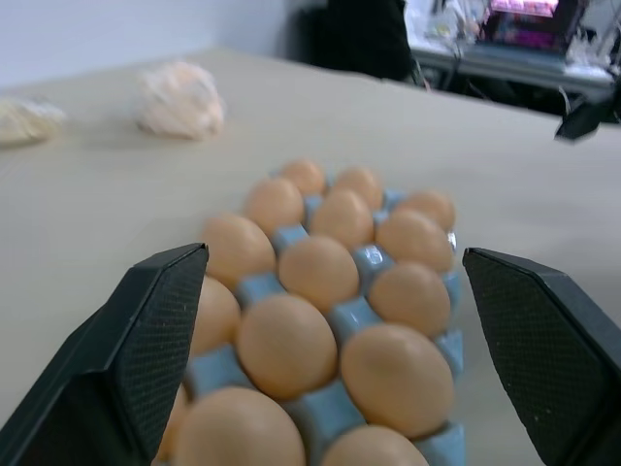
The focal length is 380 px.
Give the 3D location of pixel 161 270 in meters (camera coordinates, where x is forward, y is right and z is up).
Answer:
(0.076, -0.029, -0.007)

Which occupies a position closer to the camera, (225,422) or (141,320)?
(141,320)

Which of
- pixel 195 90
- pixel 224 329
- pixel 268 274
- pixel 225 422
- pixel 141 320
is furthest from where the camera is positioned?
pixel 195 90

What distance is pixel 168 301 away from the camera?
7.5 centimetres

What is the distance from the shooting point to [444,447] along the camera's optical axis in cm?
13.5

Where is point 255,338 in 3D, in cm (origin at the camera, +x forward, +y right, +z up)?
(15.0, -2.1, -4.0)

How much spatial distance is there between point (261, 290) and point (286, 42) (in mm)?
952

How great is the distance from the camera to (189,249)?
0.094 m

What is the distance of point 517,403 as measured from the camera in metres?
0.076

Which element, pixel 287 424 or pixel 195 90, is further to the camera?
pixel 195 90

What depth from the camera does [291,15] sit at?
0.957 m

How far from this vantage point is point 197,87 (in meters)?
0.415

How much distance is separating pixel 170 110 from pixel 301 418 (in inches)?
14.33

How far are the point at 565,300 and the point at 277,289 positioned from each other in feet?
0.463

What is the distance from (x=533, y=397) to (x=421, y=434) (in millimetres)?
77

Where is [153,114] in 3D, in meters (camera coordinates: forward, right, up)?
(0.404, -0.164, 0.130)

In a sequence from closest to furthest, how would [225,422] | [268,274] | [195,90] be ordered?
[225,422], [268,274], [195,90]

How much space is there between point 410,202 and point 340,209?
5.7cm

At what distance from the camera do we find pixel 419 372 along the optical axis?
138 millimetres

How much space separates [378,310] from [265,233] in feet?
0.284

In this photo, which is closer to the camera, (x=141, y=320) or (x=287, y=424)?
(x=141, y=320)

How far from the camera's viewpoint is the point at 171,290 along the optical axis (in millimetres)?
77

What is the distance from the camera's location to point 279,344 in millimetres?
147
